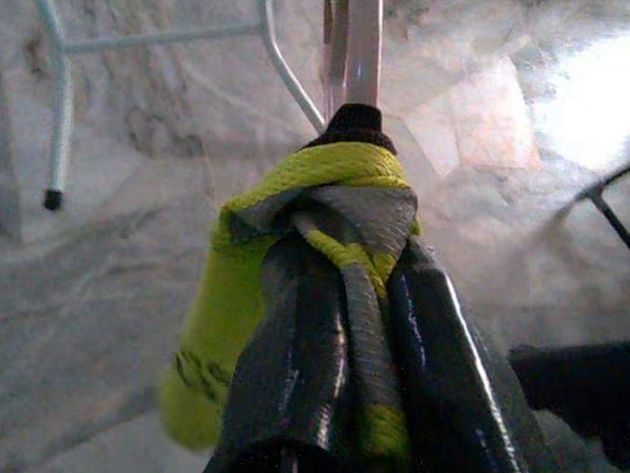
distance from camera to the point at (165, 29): 90.3 cm
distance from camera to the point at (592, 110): 108.6 cm
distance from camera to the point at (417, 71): 100.5 cm
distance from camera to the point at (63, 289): 68.3 cm
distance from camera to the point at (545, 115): 104.2 cm
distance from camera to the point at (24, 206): 71.7 cm
